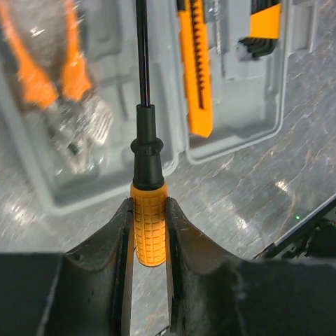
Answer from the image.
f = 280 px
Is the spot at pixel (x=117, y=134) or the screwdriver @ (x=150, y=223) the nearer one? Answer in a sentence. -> Comparing the spot at pixel (x=117, y=134) with the screwdriver @ (x=150, y=223), the nearer to the camera is the screwdriver @ (x=150, y=223).
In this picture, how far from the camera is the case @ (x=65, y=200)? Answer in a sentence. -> In camera coordinates, the case @ (x=65, y=200) has a depth of 0.216 m.
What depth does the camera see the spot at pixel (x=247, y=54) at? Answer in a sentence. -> From where the picture was taken, the spot at pixel (x=247, y=54) is about 0.258 m away.
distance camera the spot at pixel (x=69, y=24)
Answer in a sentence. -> In this image, the depth of the spot at pixel (x=69, y=24) is roughly 0.165 m.
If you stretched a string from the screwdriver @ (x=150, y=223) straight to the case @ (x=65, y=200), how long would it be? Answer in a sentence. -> The vector from the screwdriver @ (x=150, y=223) to the case @ (x=65, y=200) has a length of 0.098 m.
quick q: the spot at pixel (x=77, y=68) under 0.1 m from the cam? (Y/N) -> N.
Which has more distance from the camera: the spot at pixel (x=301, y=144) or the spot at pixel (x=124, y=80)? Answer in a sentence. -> Comparing how far the spot at pixel (x=124, y=80) and the spot at pixel (x=301, y=144) are from the camera, the farther is the spot at pixel (x=301, y=144).
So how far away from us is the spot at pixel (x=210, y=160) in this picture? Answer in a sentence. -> The spot at pixel (x=210, y=160) sits 0.301 m from the camera.
